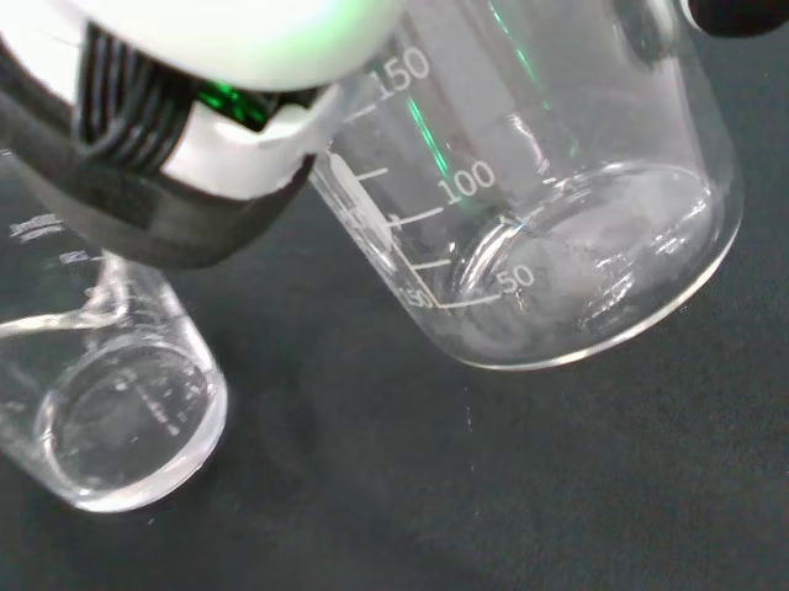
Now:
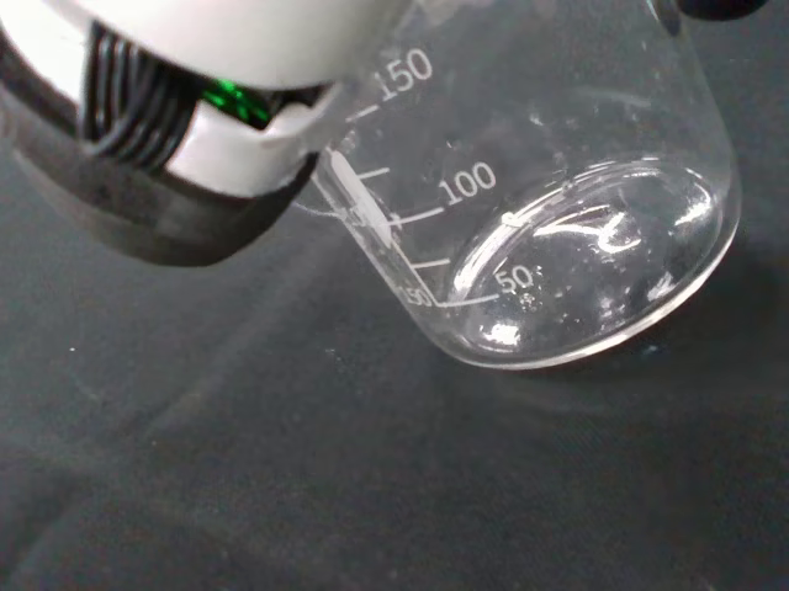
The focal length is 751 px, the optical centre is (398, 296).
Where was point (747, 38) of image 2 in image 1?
[750, 113]
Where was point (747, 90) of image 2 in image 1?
[748, 153]
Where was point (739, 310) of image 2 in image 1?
[735, 290]
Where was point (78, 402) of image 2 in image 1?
[293, 250]
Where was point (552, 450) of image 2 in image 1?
[641, 342]
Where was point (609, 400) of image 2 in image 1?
[669, 323]
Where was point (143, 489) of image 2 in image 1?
[379, 320]
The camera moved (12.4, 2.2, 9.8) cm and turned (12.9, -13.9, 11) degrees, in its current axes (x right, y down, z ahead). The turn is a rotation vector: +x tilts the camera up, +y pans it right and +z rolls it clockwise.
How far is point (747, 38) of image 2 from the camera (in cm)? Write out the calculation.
Same point in image 1: (750, 113)
Lens distortion: small
Without the rotation = (750, 113) rotated by (-12.9, 13.9, -11) degrees = (951, 182)
Disparity in x = 951 − 747 = 204 px
Pixels from centre = 951 − 398 = 553 px
Depth = (focal length × move right − pixels from centre × move ahead) ÷ disparity = (751 × 12.4 − 553 × 9.8) ÷ 204 = (9312.4 − 5419.4) ÷ 204 = 3893 ÷ 204 = 19.1 cm
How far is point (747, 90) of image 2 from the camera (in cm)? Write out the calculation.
Same point in image 1: (748, 153)
Lens distortion: small
Without the rotation = (748, 153) rotated by (-12.9, 13.9, -11) degrees = (964, 224)
Disparity in x = 964 − 747 = 217 px
Pixels from centre = 964 − 398 = 566 px
Depth = (focal length × move right − pixels from centre × move ahead) ÷ disparity = (751 × 12.4 − 566 × 9.8) ÷ 217 = (9312.4 − 5546.8) ÷ 217 = 3765.6 ÷ 217 = 17.4 cm
